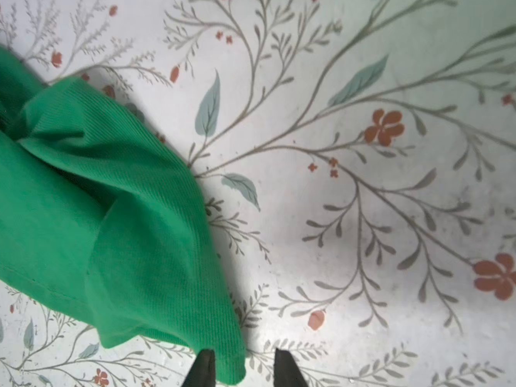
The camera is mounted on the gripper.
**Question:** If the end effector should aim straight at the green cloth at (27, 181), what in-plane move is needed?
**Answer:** left by 5.1 inches, then up by 1.4 inches

